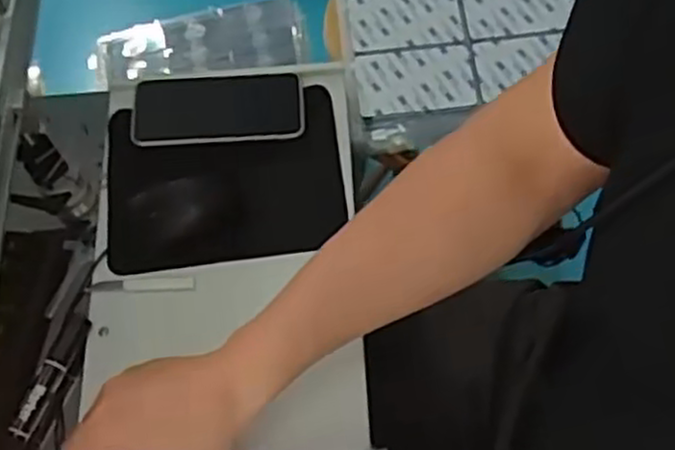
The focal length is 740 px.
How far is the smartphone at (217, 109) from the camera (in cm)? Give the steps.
Edge pixels: (132, 115), (302, 104)
Real size across the view ≈ 16.4 cm
Size in the image = sqrt((302 - 132)^2 + (115 - 104)^2) = 170 px
Distance from the camera = focal length * real size / size in the image = 740 * 16.4 / 170 = 71.4 cm
